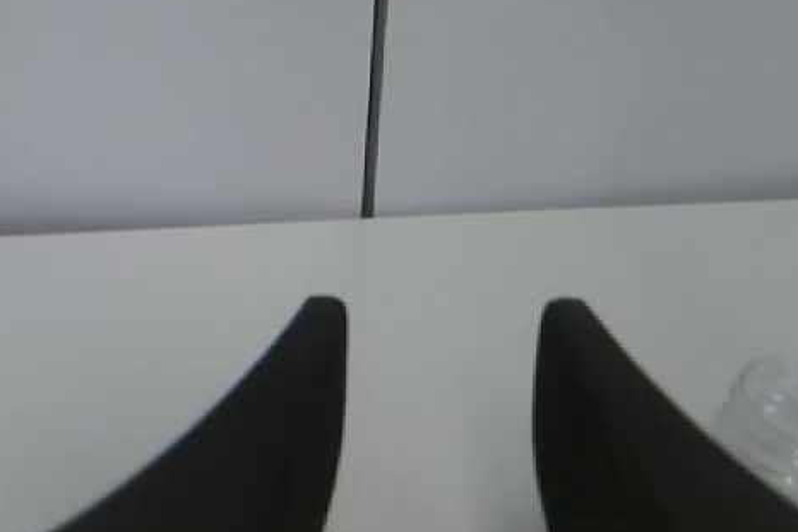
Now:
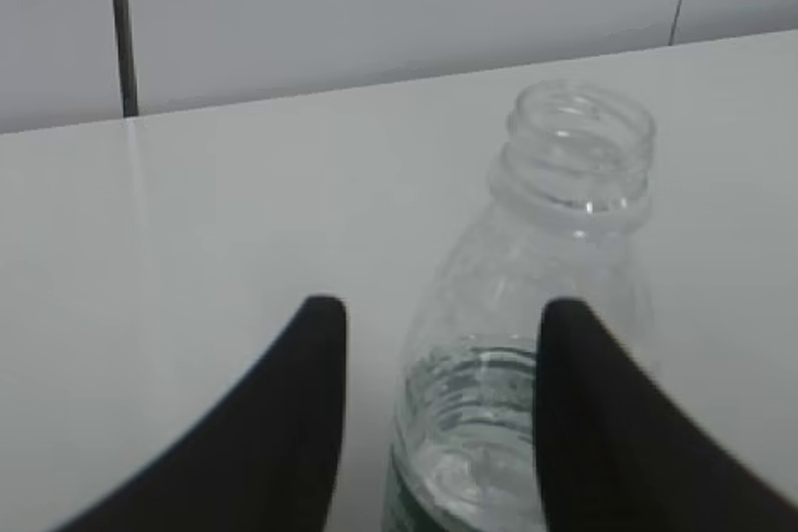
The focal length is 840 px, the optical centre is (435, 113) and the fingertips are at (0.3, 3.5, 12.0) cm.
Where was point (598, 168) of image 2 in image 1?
out of view
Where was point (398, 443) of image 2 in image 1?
out of view
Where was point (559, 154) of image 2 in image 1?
[773, 413]
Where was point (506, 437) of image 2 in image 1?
out of view
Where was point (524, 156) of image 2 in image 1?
[743, 412]
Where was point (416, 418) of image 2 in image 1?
out of view
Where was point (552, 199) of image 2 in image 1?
[765, 448]
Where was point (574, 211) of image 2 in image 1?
[784, 459]
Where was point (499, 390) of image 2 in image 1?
out of view
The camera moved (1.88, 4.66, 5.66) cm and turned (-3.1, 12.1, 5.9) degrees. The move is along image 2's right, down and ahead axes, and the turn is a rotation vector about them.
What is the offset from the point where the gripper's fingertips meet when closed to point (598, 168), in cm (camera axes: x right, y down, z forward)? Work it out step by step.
In image 1: out of view, so can't triangulate
Depth by eye ≈ 16.6 cm
Right of the camera = (x - centre x) * depth / focal length = (598 - 435) * 16.6 / 840 = 3.2 cm
Down from the camera = (y - centre y) * depth / focal length = (168 - 113) * 16.6 / 840 = 1.1 cm
Offset = (right, down, depth) - fingertips = (3.2, 1.1, 16.6) - (0.3, 3.5, 12.0) = (2.9, -2.4, 4.6) cm
If I closed now, would that point be between the fingertips? no
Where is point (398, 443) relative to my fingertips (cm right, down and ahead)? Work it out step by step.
In image 1: out of view, so can't triangulate
Depth by eye ≈ 19.2 cm
Right of the camera = (x - centre x) * depth / focal length = (398 - 435) * 19.2 / 840 = -0.8 cm
Down from the camera = (y - centre y) * depth / focal length = (443 - 113) * 19.2 / 840 = 7.5 cm
Offset = (right, down, depth) - fingertips = (-0.8, 7.5, 19.2) - (0.3, 3.5, 12.0) = (-1.1, 4.0, 7.2) cm
If I closed now, would that point be between the fingertips? no
